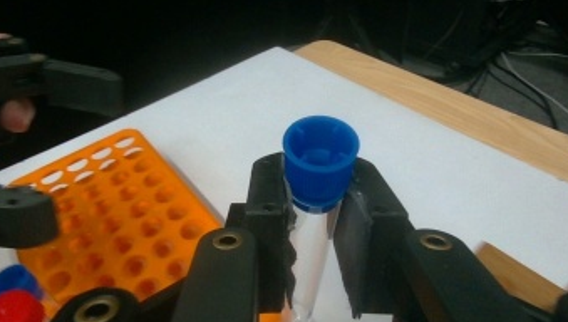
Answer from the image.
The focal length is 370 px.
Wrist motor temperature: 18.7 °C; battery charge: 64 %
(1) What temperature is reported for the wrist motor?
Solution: 18.7 °C
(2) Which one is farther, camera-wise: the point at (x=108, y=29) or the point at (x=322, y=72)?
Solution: point at (x=108, y=29)
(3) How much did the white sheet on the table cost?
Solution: The photo can't show what the sheet cost, so I can't tell.
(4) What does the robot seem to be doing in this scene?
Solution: It seems to be handling a small capped tube, perhaps to move it to or from a rack.
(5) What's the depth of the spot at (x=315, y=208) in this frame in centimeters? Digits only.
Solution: 7.7
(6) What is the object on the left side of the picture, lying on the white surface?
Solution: It is an orange rack with rows of round holes.
